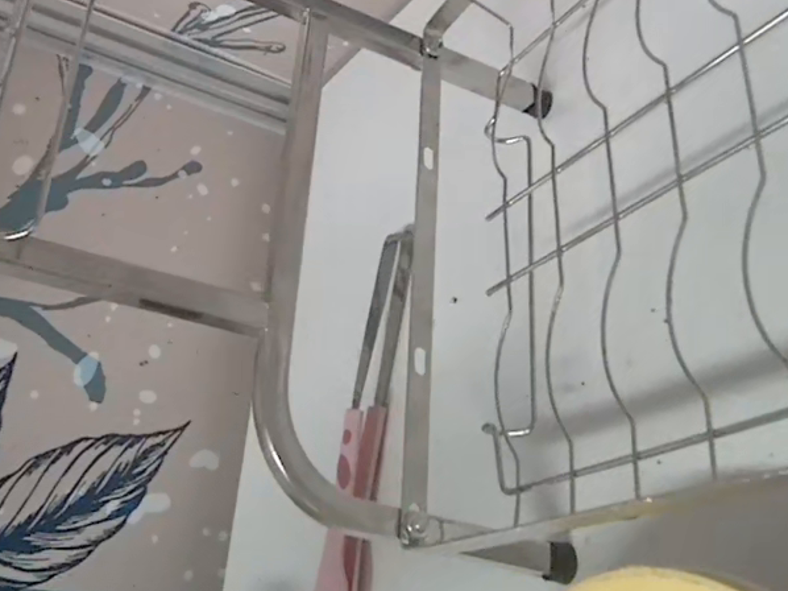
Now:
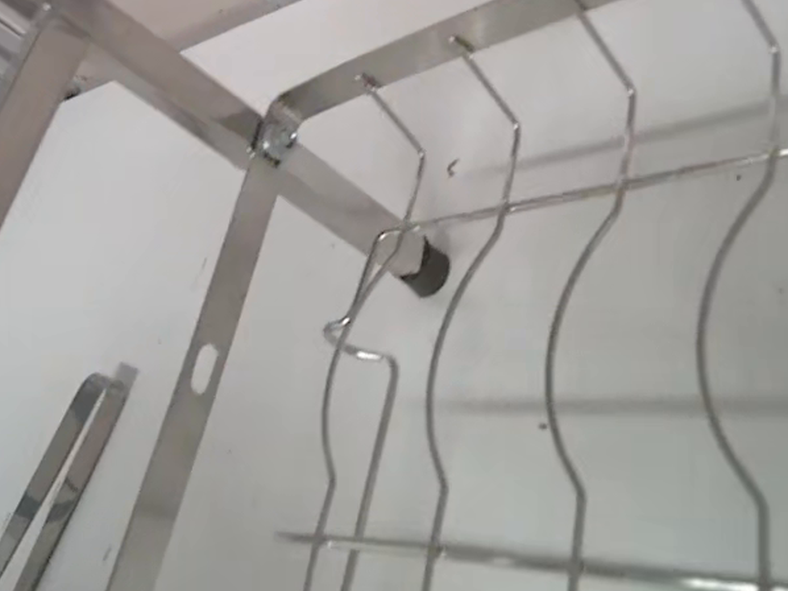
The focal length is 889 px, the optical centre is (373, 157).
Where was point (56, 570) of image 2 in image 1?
[399, 349]
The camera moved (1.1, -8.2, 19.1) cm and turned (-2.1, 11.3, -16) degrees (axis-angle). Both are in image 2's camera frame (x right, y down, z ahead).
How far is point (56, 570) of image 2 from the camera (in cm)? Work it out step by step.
Same point in image 1: (399, 349)
Lens distortion: small, but non-square pixels can throw off triangulation
Depth ≈ 37.6 cm
